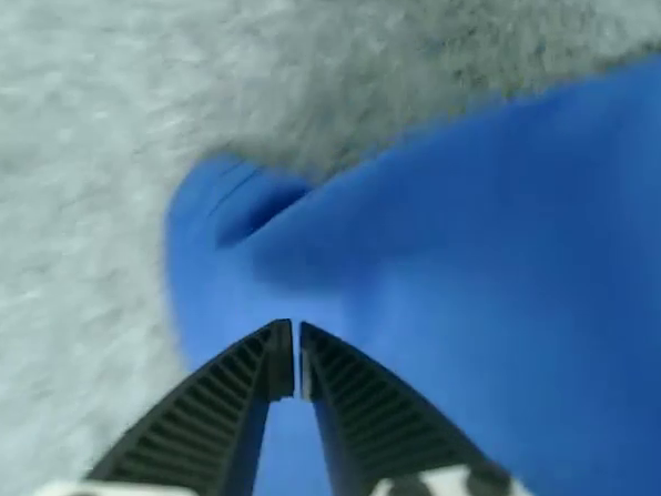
Relative to the camera, the surface at (x=319, y=122) sits at a depth of one hundred fifty-seven millimetres.
Judging by eye, the surface at (x=182, y=261) is one hundred sixty-six millimetres from the camera.
The real-world distance between the surface at (x=182, y=261) and the surface at (x=651, y=417) is approximately one hundred sixty-seven millimetres.
From where the picture was taken, the surface at (x=657, y=365) is about one hundred sixty-seven millimetres away.
The surface at (x=146, y=16) lies at a distance from the surface at (x=174, y=14) of about nine millimetres.
The surface at (x=174, y=14) sits one hundred fifty-five millimetres from the camera.
The real-world distance between the surface at (x=319, y=122) and the surface at (x=657, y=365) is approximately one hundred thirty-six millimetres.
